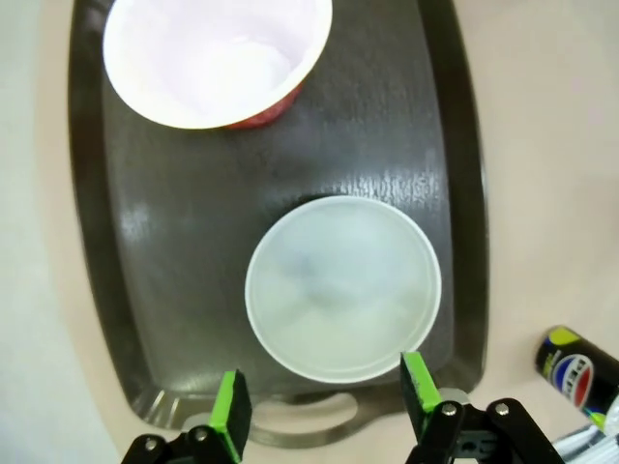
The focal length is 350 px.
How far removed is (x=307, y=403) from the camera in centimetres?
28.3

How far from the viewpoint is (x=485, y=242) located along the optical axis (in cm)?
23.8

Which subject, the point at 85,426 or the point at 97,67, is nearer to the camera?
the point at 97,67

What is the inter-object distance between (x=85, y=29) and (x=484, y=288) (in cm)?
36.5

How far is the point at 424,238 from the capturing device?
0.709 ft

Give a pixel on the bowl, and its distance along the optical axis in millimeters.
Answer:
(343, 287), 246 millimeters

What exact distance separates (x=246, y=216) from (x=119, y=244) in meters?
0.099

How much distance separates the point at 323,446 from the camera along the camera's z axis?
10.74 inches

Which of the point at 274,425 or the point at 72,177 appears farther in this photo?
the point at 274,425

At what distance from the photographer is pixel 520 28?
22.8cm

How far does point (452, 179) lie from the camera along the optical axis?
0.808 feet

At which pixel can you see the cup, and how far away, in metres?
(218,58), 0.215 metres

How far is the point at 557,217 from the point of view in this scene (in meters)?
0.272

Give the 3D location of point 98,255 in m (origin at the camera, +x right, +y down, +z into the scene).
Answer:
(-0.156, 0.012, 0.238)

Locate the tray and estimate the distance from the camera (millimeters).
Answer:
[163, 242], 241 millimeters

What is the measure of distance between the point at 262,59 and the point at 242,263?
0.145 m

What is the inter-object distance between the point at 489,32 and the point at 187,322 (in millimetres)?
343

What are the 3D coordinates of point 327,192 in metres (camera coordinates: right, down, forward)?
(0.018, -0.033, 0.244)

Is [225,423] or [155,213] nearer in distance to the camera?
[225,423]

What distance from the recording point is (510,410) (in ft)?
0.276
